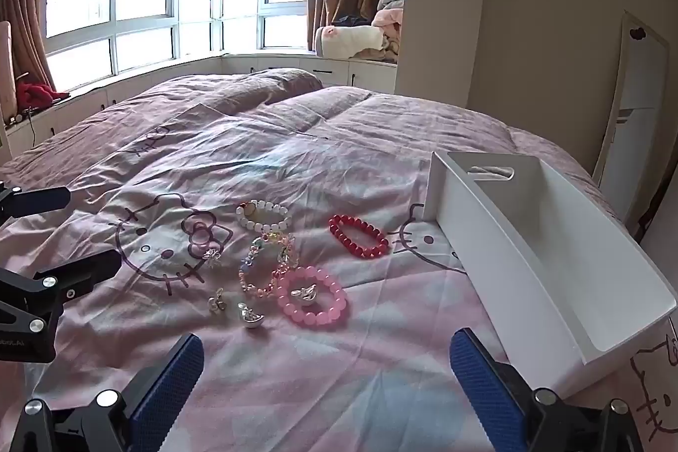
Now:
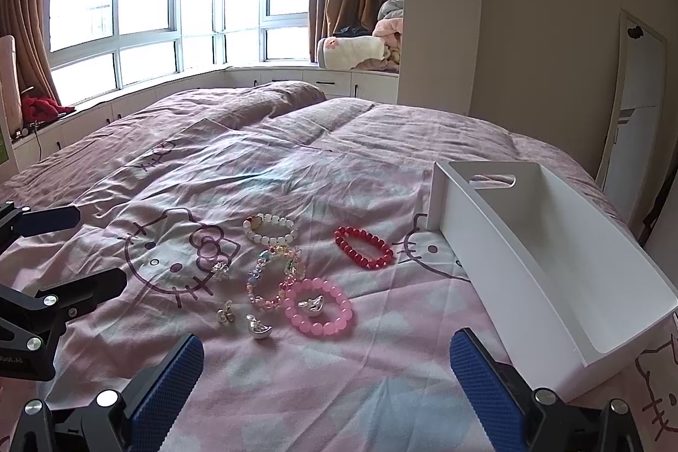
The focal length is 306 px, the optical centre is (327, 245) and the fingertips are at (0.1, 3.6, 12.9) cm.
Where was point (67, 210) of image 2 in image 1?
[59, 190]
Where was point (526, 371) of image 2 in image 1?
[522, 367]
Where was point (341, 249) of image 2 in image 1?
[336, 237]
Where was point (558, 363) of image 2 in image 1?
[556, 360]
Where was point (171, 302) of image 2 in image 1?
[162, 289]
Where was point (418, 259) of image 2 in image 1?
[413, 249]
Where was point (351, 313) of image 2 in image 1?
[345, 303]
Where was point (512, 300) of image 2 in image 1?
[510, 294]
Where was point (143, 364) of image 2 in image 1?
[132, 353]
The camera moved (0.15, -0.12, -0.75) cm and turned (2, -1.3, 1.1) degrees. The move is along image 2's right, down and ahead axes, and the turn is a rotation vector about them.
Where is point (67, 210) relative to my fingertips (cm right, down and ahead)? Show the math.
Match in image 1: (59, 190)
Lens distortion: too large to triangulate
Estimated depth ≈ 17.2 cm
Right of the camera ≈ -20.2 cm
Down from the camera ≈ -2.7 cm
From the fingertips = (right, down, depth) − fingertips = (-20.2, -2.7, 17.2) − (0.1, 3.6, 12.9) = (-20.3, -6.3, 4.3) cm
Between the fingers? no
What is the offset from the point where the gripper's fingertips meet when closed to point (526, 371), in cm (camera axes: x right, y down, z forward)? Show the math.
Match in image 1: (522, 367)
Lens distortion: too large to triangulate
Estimated depth ≈ 20.5 cm
Right of the camera ≈ 17.0 cm
Down from the camera ≈ 10.8 cm
From the fingertips = (right, down, depth) − fingertips = (17.0, 10.8, 20.5) − (0.1, 3.6, 12.9) = (16.9, 7.2, 7.6) cm
Between the fingers? no
